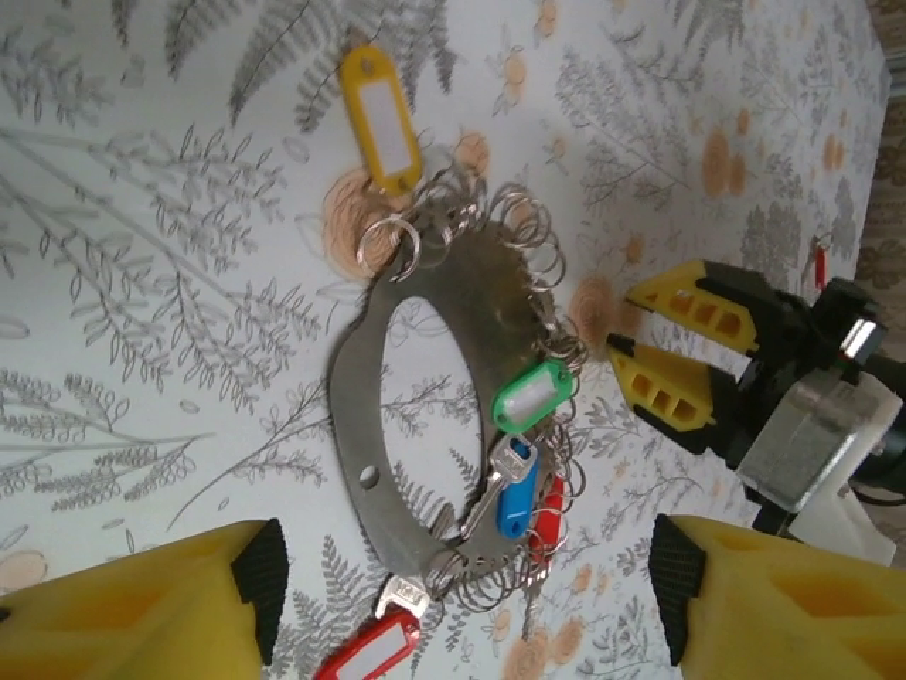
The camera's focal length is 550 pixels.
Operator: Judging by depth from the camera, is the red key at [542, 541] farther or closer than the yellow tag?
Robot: farther
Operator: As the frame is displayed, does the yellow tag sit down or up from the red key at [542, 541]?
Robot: up
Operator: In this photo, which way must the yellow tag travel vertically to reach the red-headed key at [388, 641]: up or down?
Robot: down
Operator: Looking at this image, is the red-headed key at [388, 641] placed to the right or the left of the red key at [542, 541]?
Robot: left
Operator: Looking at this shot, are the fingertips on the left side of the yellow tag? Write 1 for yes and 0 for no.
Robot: 0
